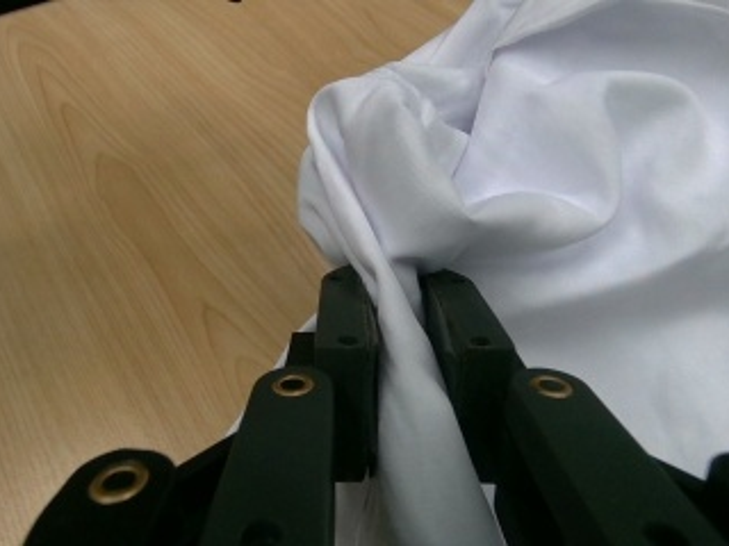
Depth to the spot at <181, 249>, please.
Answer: It's 0.239 metres away.
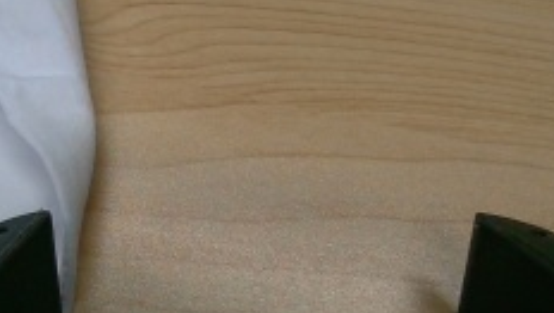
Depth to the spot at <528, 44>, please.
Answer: It's 0.151 metres away.
